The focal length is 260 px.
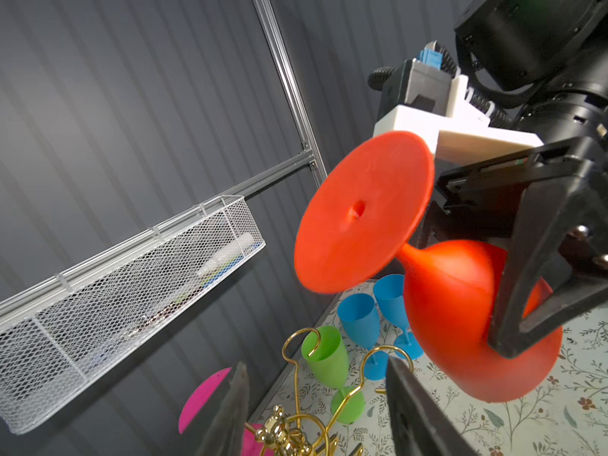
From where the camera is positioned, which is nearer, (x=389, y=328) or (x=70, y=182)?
(x=70, y=182)

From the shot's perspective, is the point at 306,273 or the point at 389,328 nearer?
the point at 306,273

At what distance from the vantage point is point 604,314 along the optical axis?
47.6 cm

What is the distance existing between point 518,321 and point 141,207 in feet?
1.836

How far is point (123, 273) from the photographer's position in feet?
1.230

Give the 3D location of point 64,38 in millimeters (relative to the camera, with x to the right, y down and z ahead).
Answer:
(-382, -284, 429)

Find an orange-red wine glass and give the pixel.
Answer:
(449, 300)

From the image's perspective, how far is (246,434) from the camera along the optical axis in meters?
0.302

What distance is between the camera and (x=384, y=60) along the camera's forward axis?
617 mm

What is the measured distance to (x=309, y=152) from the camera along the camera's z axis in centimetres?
82.9

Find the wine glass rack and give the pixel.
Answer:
(282, 434)

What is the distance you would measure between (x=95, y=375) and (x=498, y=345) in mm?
431

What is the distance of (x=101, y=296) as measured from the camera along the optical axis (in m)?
0.352

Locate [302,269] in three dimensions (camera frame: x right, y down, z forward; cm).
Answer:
(0.0, 1.8, 11.4)

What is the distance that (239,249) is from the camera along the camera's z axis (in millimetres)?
509

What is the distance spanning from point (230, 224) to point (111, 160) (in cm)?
22.6

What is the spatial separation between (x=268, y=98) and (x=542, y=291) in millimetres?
764

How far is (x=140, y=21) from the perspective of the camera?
0.511m

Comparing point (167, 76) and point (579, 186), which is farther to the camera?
point (167, 76)
